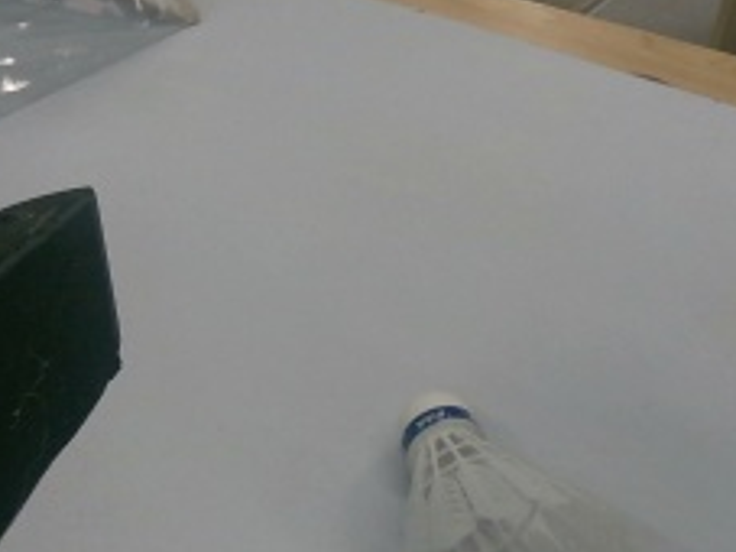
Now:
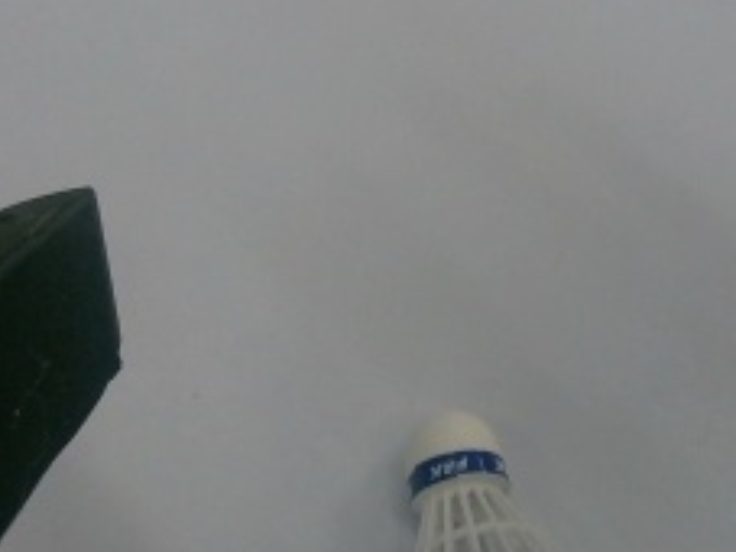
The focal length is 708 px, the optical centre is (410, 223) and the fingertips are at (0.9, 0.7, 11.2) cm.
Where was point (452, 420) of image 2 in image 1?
[433, 394]
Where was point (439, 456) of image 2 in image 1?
[418, 416]
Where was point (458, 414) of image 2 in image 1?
[437, 398]
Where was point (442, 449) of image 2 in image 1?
[421, 411]
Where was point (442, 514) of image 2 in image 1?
[427, 458]
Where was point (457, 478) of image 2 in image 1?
[436, 426]
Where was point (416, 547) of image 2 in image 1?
[411, 502]
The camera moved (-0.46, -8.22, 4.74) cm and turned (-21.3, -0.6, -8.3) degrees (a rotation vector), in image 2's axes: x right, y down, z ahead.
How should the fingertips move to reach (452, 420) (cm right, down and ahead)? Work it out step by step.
In image 1: (433, 394)
Lens distortion: small
Without the rotation = (433, 394) rotated by (21.3, 0.6, 8.3) degrees = (435, 130)
Shift in y = 130 - 420 = -290 px
Pixels from centre = 130 - 223 = -93 px
Depth = (focal length × move down - pixels from centre × move ahead) / shift = (708 × (-8.22) - (-93) × 4.74) / (-290) = (-5819.76 - (-440.82)) / (-290) = -5378.94 / (-290) = 18.5 cm
Right of the camera = (x - centre x) × depth / focal length = (452 - 410) × 18.5 / 708 = 1.1 cm
Down from the camera = (y - centre y) × depth / focal length = (420 - 223) × 18.5 / 708 = 5.1 cm
Offset = (right, down, depth) - fingertips = (1.1, 5.1, 18.5) - (0.9, 0.7, 11.2) = (0.2, 4.4, 7.3) cm
If I closed now, would that point be between the fingertips? no
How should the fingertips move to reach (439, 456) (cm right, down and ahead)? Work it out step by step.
In image 1: (418, 416)
Lens distortion: small
Without the rotation = (418, 416) rotated by (21.3, 0.6, 8.3) degrees = (417, 149)
Shift in y = 149 - 456 = -307 px
Pixels from centre = 149 - 223 = -74 px
Depth = (focal length × move down - pixels from centre × move ahead) / shift = (708 × (-8.22) - (-74) × 4.74) / (-307) = (-5819.76 - (-350.76)) / (-307) = -5469 / (-307) = 17.8 cm
Right of the camera = (x - centre x) × depth / focal length = (439 - 410) × 17.8 / 708 = 0.7 cm
Down from the camera = (y - centre y) × depth / focal length = (456 - 223) × 17.8 / 708 = 5.9 cm
Offset = (right, down, depth) - fingertips = (0.7, 5.9, 17.8) - (0.9, 0.7, 11.2) = (-0.2, 5.2, 6.6) cm
If I closed now, would that point be between the fingertips? no
